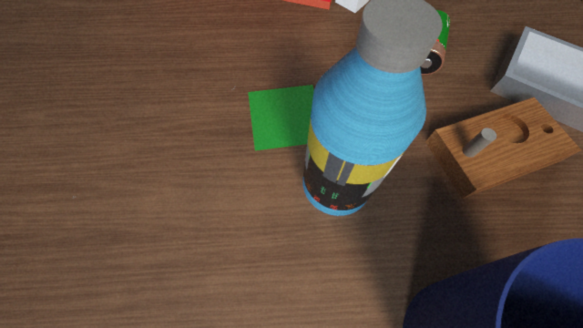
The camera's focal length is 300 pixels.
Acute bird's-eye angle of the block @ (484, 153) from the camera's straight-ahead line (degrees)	68
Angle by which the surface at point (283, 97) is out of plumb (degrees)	90
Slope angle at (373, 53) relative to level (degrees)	90
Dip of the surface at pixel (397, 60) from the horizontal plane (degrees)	90
